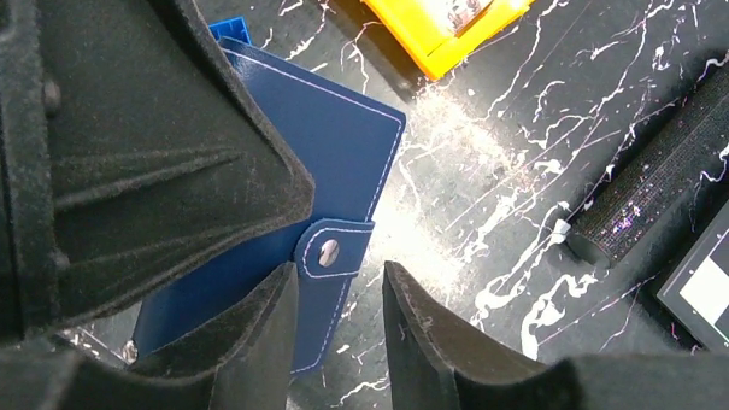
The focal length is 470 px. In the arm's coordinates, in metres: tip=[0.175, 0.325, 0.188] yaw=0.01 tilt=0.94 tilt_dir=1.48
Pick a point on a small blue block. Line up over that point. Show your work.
Small blue block: at (235, 27)
Spot straight below the gripper: (334, 272)
Offset right in the image ~ -0.046 m
Offset up in the image ~ 0.137 m
Image right, in the arm's axes = (cos(yaw), sin(yaw)) = (cos(0.01), sin(0.01)) = (1.000, 0.010)
Image up, in the arm's axes = (-sin(yaw), cos(yaw)) = (-0.010, 1.000)
Move = offset right * image right + offset up * image up = -0.046 * (1.000, 0.010) + 0.137 * (-0.010, 1.000) = (-0.047, 0.137) m
Target = tip + move = (0.175, 0.325) + (-0.047, 0.137) = (0.128, 0.462) m
Distance to move = sqrt((-0.047)**2 + 0.137**2) = 0.145 m
Already lined up (within 0.02 m)? 0.145 >= 0.02, so no
